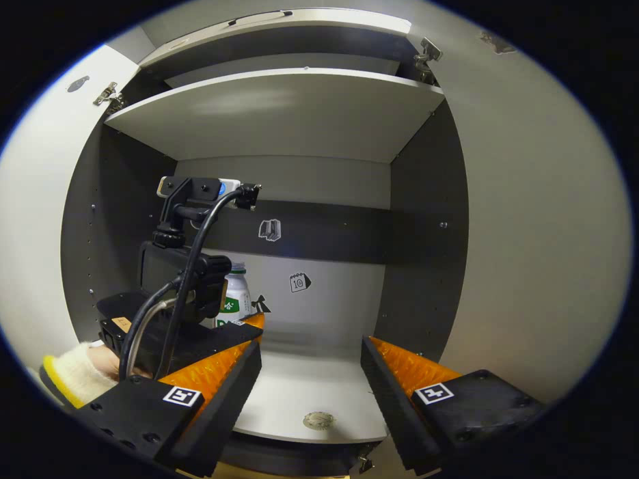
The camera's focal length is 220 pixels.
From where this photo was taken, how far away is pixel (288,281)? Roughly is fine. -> 39 cm.
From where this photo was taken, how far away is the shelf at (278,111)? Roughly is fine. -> 24 cm.
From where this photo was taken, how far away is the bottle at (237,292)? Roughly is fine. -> 27 cm.
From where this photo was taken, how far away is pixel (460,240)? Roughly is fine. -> 16 cm.
